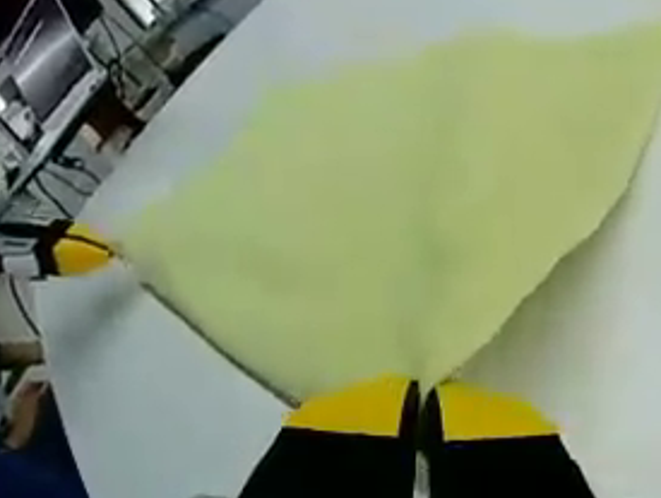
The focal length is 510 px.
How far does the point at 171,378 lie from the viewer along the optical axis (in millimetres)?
293

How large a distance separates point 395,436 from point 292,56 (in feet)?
1.734

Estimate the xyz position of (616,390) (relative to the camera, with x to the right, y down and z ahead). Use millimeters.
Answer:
(80, 45, 127)

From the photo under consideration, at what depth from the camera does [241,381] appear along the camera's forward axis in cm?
24.6

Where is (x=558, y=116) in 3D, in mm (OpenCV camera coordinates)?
(96, -53, 192)

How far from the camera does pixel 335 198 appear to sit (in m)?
0.265

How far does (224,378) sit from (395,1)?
0.380 metres

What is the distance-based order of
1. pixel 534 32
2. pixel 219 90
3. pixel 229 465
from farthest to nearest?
pixel 219 90 → pixel 534 32 → pixel 229 465

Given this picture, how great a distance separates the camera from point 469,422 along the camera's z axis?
9.6cm

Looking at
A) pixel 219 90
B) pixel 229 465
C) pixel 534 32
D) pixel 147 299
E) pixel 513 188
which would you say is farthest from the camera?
pixel 219 90

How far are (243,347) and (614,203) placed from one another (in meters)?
0.177

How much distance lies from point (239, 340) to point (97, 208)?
61.4cm

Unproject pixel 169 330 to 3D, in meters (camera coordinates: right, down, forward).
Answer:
(-0.109, 0.058, 0.330)

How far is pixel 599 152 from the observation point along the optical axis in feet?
0.561

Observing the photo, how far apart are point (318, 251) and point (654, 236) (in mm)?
150

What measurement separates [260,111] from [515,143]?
0.307 m

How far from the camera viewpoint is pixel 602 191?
0.532 ft

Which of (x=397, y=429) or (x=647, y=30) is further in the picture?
(x=647, y=30)

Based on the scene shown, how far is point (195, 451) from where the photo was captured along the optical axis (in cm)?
23.8

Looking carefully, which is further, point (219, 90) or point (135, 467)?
point (219, 90)

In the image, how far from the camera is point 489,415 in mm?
98

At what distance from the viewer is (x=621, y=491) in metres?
0.109
